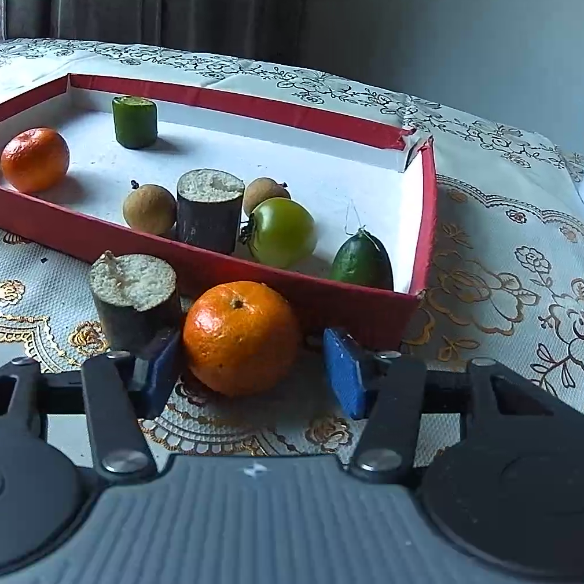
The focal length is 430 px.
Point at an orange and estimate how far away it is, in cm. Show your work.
Pixel: (243, 337)
Endpoints: (230, 283), (254, 393)
Size in the image = √((254 - 230)² + (393 - 283)²) = 113 px
Real size ≈ 4.0 cm
Distance = focal length × real size / size in the image = 430 × 4.0 / 113 = 15.2 cm
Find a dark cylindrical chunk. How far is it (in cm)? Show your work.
Pixel: (210, 196)
Endpoints: (177, 206), (241, 214)
Size in the image = √((241 - 177)² + (214 - 206)²) = 64 px
Real size ≈ 3.1 cm
Distance = focal length × real size / size in the image = 430 × 3.1 / 64 = 20.8 cm
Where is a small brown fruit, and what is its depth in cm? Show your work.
Pixel: (149, 209)
Endpoints: (123, 201), (175, 215)
Size in the image = √((175 - 123)² + (215 - 201)²) = 54 px
Real size ≈ 2.8 cm
Distance = focal length × real size / size in the image = 430 × 2.8 / 54 = 22.3 cm
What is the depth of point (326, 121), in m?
0.32
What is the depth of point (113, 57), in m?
0.54
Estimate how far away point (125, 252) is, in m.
0.18
